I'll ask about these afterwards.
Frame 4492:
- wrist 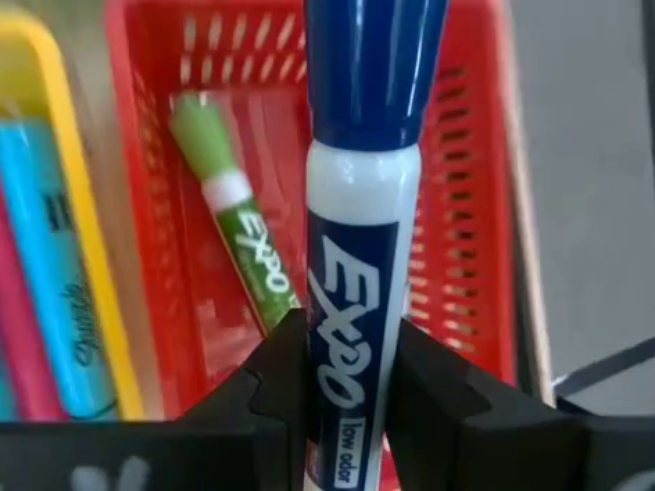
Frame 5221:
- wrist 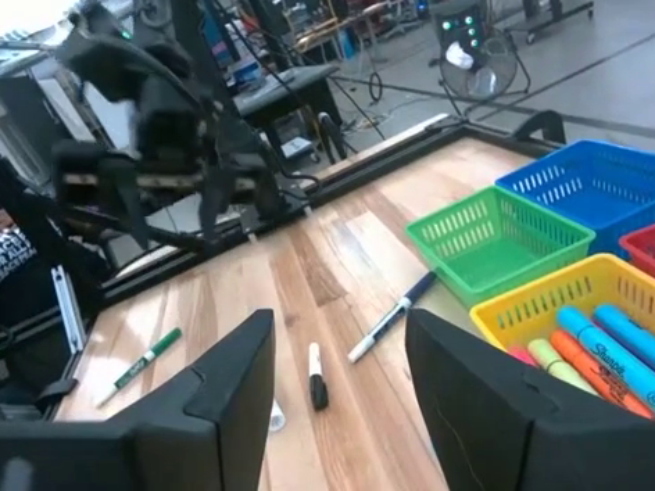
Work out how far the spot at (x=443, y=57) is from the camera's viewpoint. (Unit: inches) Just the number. 133.8
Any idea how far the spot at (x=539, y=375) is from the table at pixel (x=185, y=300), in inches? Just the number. 26.2
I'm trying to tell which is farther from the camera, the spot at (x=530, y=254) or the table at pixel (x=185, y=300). table at pixel (x=185, y=300)
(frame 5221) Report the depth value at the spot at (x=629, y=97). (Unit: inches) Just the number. 103.7
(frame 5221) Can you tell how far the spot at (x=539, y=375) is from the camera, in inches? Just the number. 2.9
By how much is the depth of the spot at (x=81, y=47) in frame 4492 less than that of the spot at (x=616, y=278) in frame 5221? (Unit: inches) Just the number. 7.6
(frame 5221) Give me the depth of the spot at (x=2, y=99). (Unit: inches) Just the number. 130.1
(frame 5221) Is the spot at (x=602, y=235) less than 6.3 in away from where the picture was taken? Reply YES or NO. NO
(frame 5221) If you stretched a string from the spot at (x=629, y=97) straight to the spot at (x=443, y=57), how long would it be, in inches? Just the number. 49.9
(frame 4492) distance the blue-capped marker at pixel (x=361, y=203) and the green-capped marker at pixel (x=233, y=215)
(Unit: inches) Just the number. 3.9
